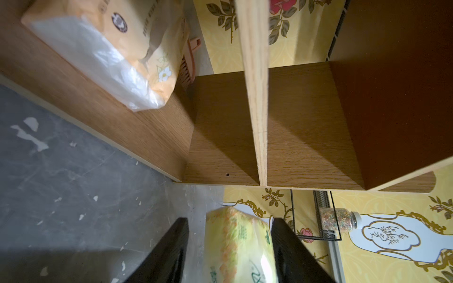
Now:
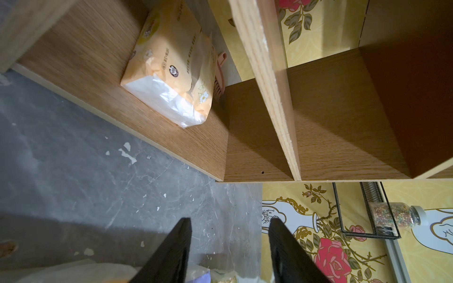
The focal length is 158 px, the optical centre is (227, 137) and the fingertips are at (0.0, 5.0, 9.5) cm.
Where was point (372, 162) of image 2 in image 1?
[333, 172]
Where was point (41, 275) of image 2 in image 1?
out of view
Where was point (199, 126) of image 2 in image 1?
[157, 113]
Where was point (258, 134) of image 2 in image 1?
[226, 132]
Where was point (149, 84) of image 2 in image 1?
[74, 31]
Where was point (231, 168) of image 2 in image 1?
[192, 168]
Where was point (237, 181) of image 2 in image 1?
[198, 182]
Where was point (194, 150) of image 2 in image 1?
[147, 142]
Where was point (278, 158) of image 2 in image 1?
[245, 161]
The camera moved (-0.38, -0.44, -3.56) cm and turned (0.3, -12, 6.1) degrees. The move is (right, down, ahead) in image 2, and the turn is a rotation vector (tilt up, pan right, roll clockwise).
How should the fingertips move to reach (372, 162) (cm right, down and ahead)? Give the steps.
Same point in image 1: (333, 172)
Lens distortion: small
With the camera's turn undone = (333, 172) rotated by (-0.3, 12, -6.1) degrees = (394, 164)
Disparity in x = 394 - 372 = 22 px
Pixels from centre = 394 - 227 = 167 px
Depth = (focal length * move right - pixels from centre * move ahead) / disparity = (158 * (-0.38) - 167 * (-3.56)) / 22 = (-60.04 - (-594.52)) / 22 = 534.48 / 22 = 24.3 cm
Right of the camera = (x - centre x) * depth / focal length = (372 - 227) * 24.3 / 158 = 22.3 cm
Down from the camera = (y - centre y) * depth / focal length = (162 - 137) * 24.3 / 158 = 3.8 cm
From the fingertips = (right, down, depth) - fingertips = (22.3, 3.8, 24.3) - (0.0, 5.0, 9.5) = (22.3, -1.2, 14.8) cm
Would closing now pinch that exact spot? no
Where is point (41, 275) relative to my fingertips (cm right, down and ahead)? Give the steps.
Same point in image 1: out of view, so can't triangulate
Depth by eye ≈ 11.0 cm
Right of the camera ≈ -12.9 cm
Down from the camera ≈ 9.0 cm
From the fingertips = (right, down, depth) - fingertips = (-12.9, 9.0, 11.0) - (0.0, 5.0, 9.5) = (-12.9, 4.0, 1.5) cm
Would closing now pinch that exact spot? no
